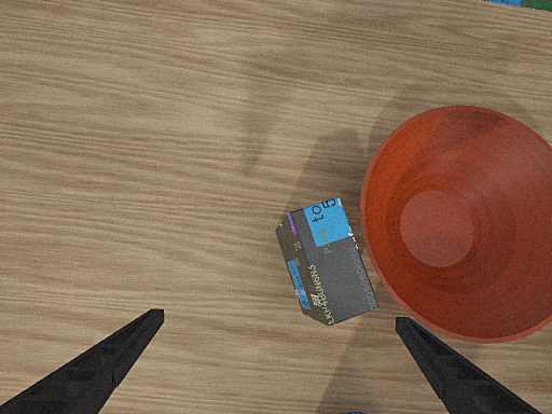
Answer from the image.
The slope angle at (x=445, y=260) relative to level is 1°.
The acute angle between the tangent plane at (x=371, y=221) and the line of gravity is 41°.
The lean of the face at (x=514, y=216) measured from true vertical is 43°.
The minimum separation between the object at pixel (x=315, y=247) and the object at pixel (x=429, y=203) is 11 millimetres.
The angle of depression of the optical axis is 77°.
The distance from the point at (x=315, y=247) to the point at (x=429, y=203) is 113 millimetres.
